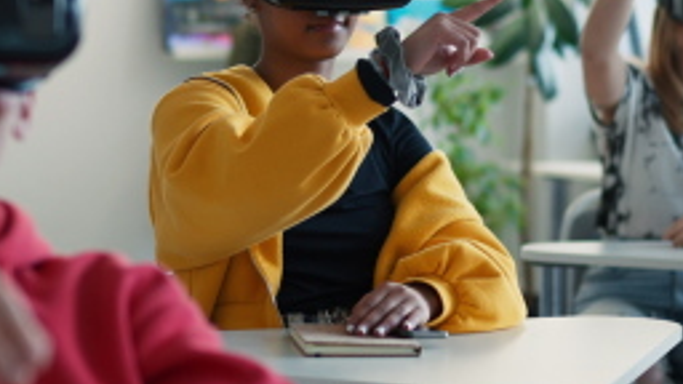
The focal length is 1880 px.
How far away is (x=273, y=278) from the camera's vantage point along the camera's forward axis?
238 centimetres

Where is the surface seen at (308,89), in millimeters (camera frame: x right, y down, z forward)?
(-39, -119, 2171)

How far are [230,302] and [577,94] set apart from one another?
381 cm

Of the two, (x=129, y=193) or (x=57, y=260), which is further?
(x=129, y=193)

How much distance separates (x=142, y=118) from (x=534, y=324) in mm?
3248

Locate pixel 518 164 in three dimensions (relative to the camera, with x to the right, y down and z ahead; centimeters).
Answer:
(56, -9, 595)

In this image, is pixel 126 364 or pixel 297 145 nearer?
pixel 126 364

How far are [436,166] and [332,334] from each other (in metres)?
0.34

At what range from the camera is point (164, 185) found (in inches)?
92.3

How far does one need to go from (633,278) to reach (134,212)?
247 cm

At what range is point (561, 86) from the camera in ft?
19.9

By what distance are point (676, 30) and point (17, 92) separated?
8.34ft

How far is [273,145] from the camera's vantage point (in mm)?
2185

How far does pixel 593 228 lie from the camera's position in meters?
3.84

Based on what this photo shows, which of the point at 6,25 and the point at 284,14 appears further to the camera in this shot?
the point at 284,14

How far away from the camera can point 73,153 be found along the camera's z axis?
218 inches

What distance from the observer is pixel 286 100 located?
218cm

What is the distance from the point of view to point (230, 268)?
240 centimetres

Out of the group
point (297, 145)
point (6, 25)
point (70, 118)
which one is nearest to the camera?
point (6, 25)

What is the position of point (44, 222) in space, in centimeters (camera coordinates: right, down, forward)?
(-89, 9, 558)

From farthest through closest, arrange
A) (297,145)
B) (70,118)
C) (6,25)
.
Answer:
(70,118) → (297,145) → (6,25)

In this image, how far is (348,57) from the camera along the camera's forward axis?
5784mm

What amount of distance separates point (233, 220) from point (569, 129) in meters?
3.90
